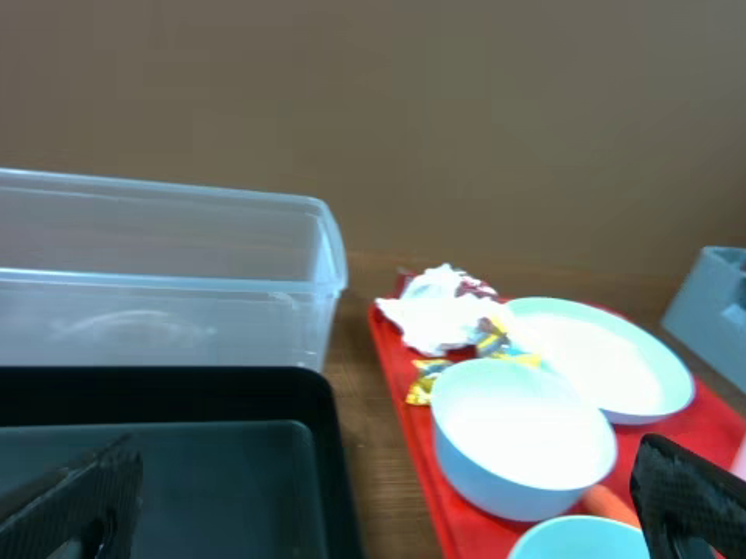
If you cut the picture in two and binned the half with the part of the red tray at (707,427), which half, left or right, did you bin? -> Right
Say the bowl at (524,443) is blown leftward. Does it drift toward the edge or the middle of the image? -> The middle
